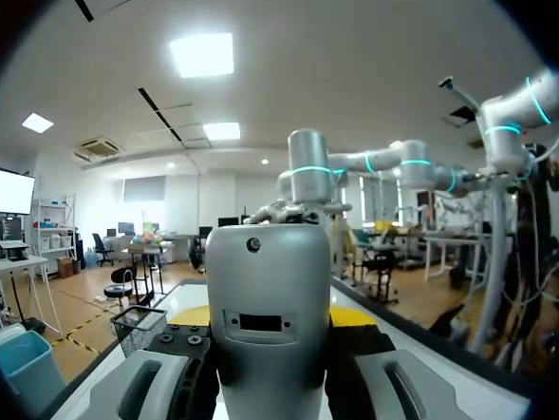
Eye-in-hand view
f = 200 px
Measure how far point <351, 190> and point <404, 161> are from each other. Give it in meters.
4.52

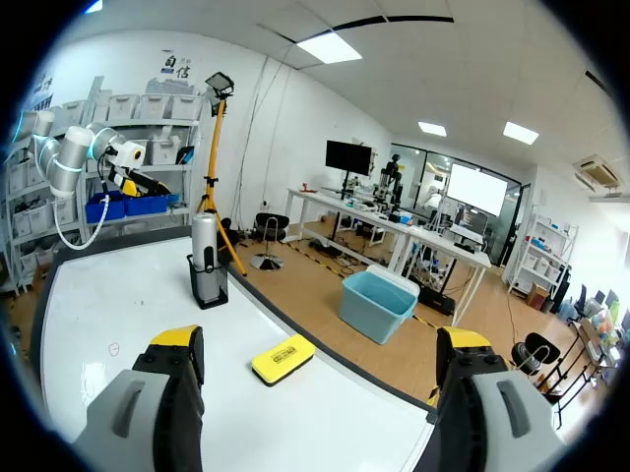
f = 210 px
Measure how far point <364, 329> and point <341, 179> are from each other. Give it in meters.
3.46

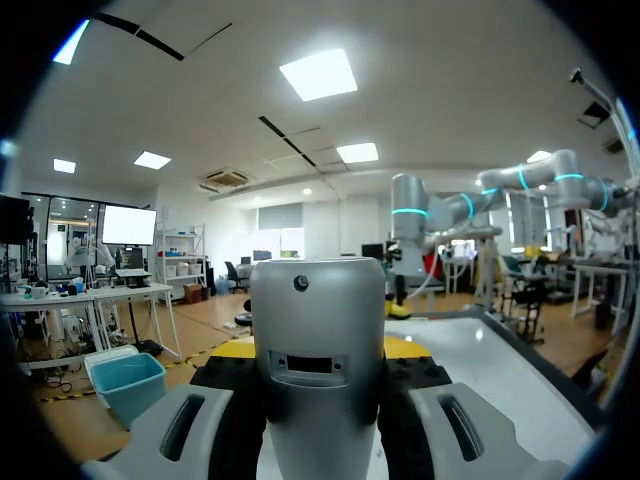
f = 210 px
Measure how far point <414, 78> and point <264, 170> are from each other. Give it in meters.
3.12

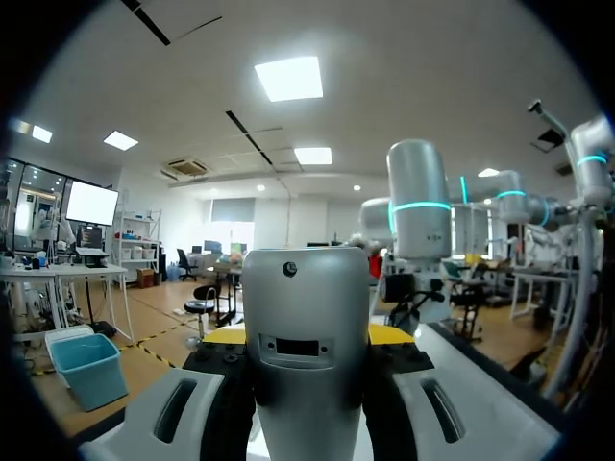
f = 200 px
Measure how far point <153, 322> and point <343, 169> are from each other. Give it in meters.
4.14

